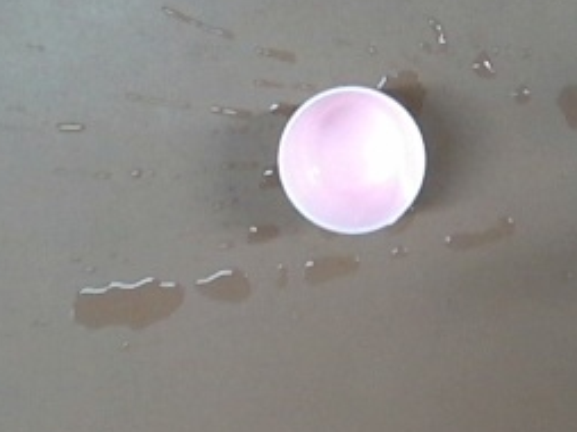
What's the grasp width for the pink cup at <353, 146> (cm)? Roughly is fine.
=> about 8 centimetres
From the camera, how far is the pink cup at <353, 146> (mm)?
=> about 499 millimetres
